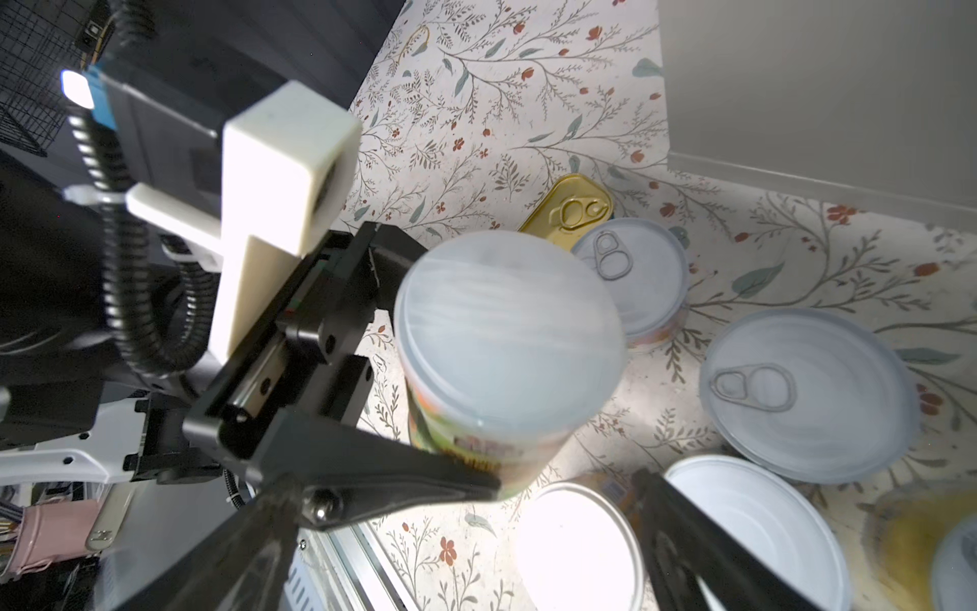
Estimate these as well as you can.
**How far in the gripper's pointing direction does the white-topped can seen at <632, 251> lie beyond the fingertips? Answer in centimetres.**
Roughly 14.4 centimetres

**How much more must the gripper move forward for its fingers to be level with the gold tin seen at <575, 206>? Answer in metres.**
Roughly 0.200 metres

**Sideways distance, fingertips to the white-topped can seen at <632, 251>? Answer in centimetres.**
Right: 10.5 centimetres

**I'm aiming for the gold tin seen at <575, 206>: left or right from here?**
Right

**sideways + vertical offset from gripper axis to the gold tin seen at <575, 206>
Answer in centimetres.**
Right: 8.3 centimetres / up: 2.7 centimetres

